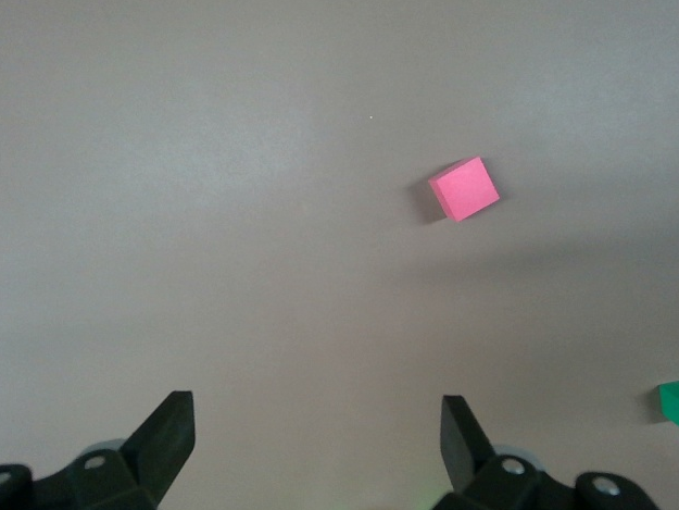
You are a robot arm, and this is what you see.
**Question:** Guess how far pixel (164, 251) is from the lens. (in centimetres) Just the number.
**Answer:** 61.4

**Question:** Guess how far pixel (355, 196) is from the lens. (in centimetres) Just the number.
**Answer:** 58.4

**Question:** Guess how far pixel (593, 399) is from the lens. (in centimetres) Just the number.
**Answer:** 61.9

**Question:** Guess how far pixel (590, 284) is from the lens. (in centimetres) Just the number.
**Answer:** 58.8

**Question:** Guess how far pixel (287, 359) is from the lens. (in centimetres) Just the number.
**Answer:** 63.4

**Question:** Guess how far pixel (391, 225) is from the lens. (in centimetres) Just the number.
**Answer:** 58.8

